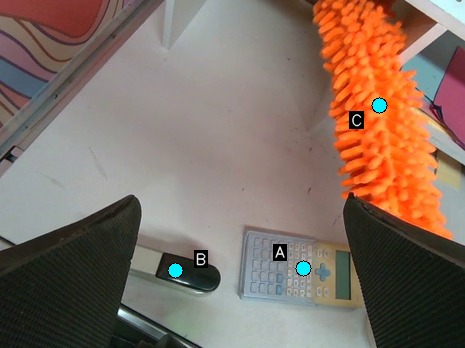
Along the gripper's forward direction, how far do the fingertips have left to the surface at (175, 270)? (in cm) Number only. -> 4.6
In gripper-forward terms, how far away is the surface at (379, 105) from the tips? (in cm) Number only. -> 14.3
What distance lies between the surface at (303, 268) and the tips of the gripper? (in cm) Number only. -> 29.0
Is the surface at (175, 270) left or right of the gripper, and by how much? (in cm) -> left 6.8
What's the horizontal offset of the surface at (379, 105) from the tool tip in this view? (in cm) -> right 12.2
